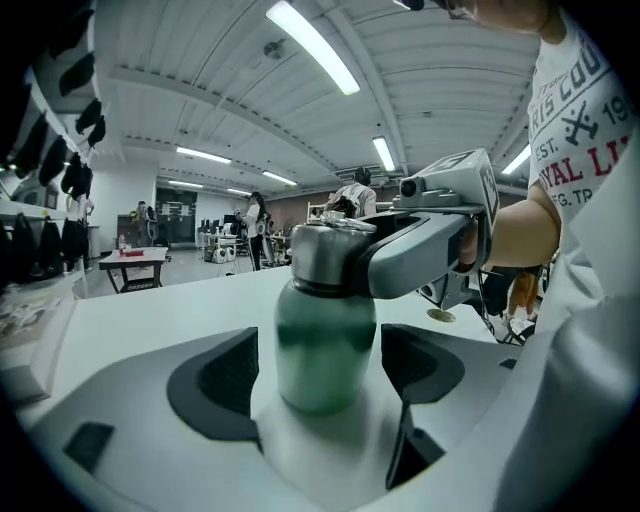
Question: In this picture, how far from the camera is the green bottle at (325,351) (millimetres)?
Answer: ~73 millimetres

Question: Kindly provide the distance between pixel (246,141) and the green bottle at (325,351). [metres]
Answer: ~3.940 metres

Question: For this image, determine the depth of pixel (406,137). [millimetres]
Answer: ~2188 millimetres

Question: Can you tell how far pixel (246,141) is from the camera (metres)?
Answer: ~2.623 metres

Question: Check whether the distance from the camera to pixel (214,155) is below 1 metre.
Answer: no

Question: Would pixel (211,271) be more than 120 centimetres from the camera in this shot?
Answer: yes

